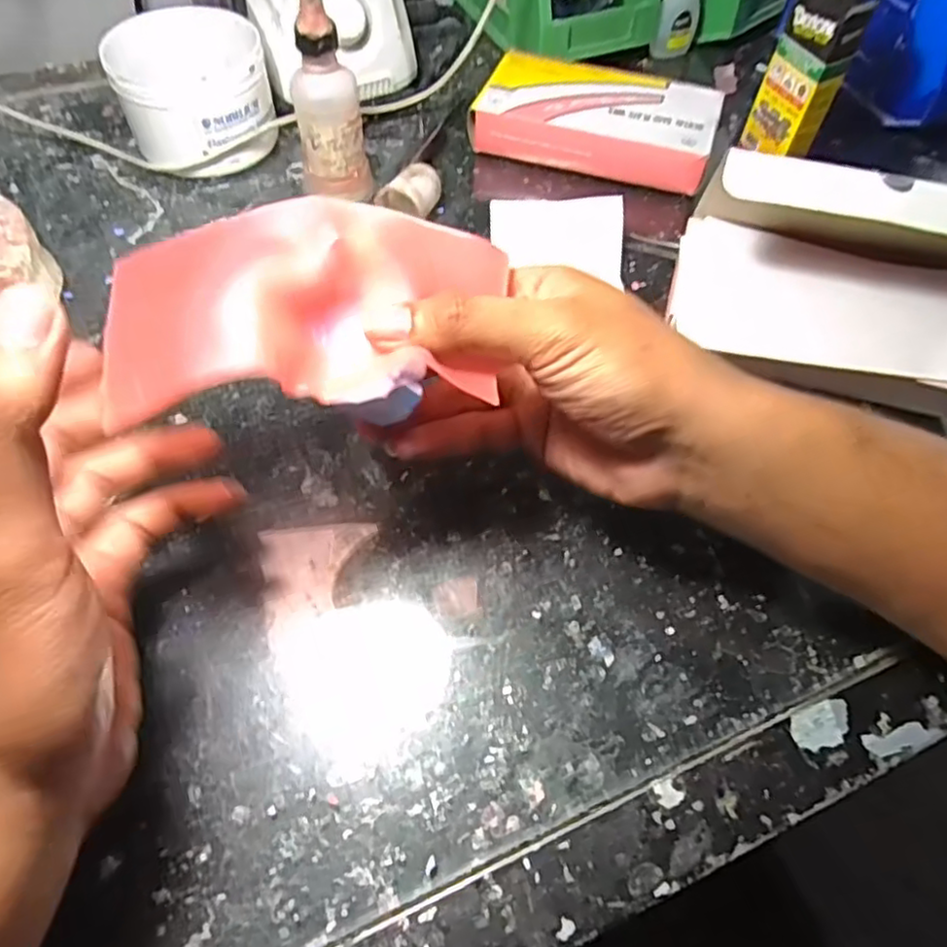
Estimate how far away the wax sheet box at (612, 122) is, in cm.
44.1
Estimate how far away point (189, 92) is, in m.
0.378
